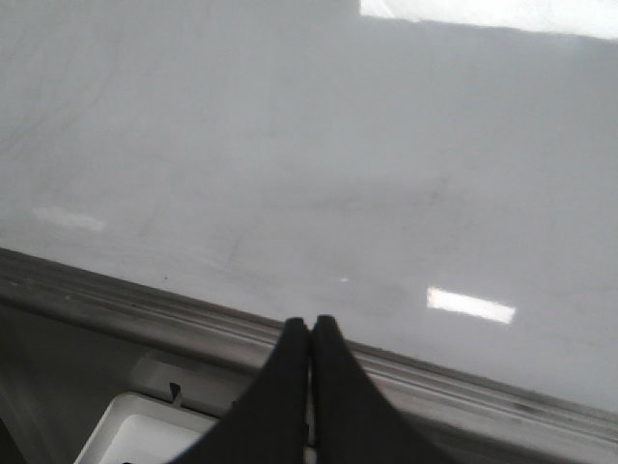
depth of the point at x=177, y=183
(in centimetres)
18.8 centimetres
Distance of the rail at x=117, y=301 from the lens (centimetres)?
18.4 centimetres
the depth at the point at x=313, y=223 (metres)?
0.178 metres
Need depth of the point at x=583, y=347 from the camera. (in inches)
6.3 inches
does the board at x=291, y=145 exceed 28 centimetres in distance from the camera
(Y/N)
N
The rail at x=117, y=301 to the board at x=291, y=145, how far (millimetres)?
90 millimetres
